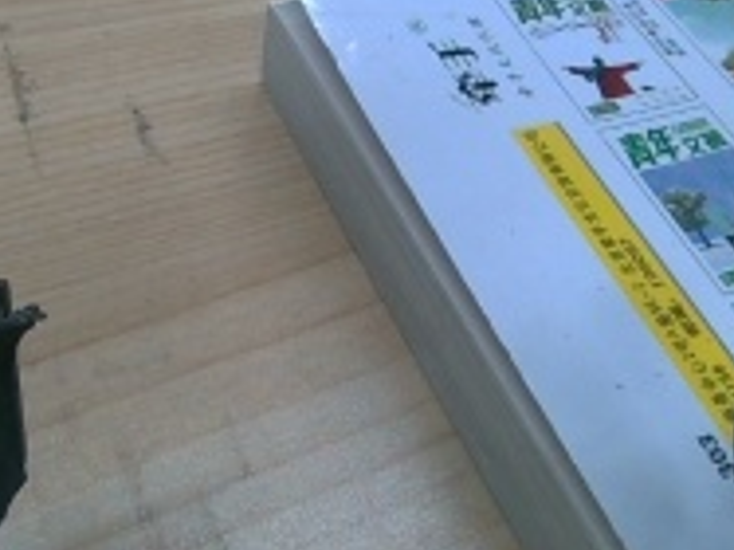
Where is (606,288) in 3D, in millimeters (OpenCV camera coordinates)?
(35, 2, 129)

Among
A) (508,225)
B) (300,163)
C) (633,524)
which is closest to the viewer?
(633,524)

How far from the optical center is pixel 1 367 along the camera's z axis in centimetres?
8.5

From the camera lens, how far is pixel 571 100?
0.496ft

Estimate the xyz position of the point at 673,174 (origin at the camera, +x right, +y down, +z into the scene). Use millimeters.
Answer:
(50, -17, 146)

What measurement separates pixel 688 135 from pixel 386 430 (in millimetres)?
73

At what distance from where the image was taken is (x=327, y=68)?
0.488ft

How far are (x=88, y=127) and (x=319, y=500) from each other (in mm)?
85

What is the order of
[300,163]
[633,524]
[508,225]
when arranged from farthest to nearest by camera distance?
[300,163] → [508,225] → [633,524]

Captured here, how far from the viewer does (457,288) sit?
0.128 m

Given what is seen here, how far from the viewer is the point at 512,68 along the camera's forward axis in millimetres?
152

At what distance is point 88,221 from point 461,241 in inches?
2.65

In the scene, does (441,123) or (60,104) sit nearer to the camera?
(441,123)

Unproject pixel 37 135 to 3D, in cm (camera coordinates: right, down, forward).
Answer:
(-6.4, -2.7, 15.9)

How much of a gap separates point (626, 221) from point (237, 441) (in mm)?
70

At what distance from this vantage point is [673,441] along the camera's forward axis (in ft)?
0.384

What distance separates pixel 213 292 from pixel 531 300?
0.176 ft

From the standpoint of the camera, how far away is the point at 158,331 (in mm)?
140

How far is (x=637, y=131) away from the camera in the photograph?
0.492ft

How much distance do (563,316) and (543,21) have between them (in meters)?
0.065

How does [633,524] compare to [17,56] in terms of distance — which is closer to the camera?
[633,524]

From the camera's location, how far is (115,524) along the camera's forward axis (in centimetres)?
12.2
